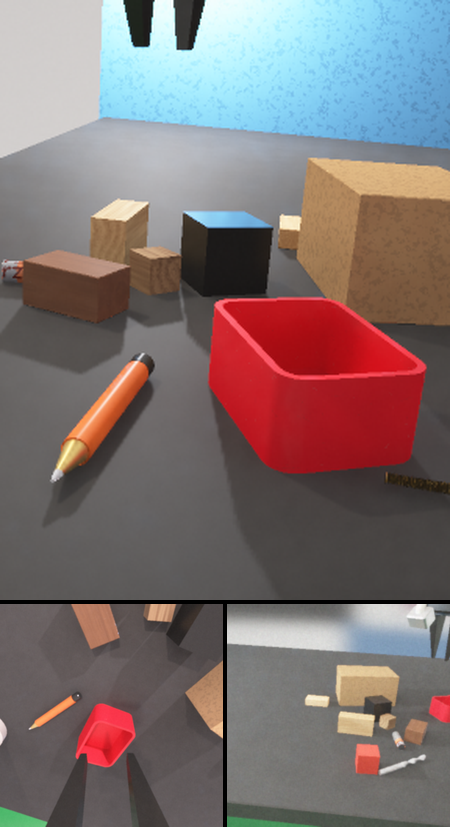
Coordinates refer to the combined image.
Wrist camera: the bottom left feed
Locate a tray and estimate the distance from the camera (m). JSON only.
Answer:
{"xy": [105, 735], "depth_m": 0.318}

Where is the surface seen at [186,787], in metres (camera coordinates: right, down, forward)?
(0.193, 0.187, 0.451)

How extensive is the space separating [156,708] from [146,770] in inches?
7.09

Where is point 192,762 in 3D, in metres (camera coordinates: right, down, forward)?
(0.178, 0.104, 0.383)

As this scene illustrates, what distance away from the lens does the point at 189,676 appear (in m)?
0.252

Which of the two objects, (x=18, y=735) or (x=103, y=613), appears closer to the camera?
(x=103, y=613)

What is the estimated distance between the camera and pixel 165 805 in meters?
0.512

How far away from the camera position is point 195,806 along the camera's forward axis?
0.520 m

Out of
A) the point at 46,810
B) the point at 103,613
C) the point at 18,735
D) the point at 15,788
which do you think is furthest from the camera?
the point at 46,810

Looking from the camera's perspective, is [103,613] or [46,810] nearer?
[103,613]

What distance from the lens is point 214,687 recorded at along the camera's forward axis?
22.7cm

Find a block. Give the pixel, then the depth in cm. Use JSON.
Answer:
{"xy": [207, 628], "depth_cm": 16.7}

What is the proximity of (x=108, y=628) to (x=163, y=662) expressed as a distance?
3.69 inches

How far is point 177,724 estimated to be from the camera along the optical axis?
0.310 meters

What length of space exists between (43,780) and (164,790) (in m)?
0.311

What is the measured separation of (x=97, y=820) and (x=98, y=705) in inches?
18.60

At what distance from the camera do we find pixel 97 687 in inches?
10.12

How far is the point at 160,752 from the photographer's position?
358mm

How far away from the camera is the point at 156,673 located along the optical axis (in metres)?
0.246

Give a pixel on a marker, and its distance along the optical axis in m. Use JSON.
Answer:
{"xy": [57, 709], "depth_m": 0.267}

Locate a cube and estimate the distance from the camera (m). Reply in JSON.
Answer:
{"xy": [159, 612], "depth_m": 0.177}
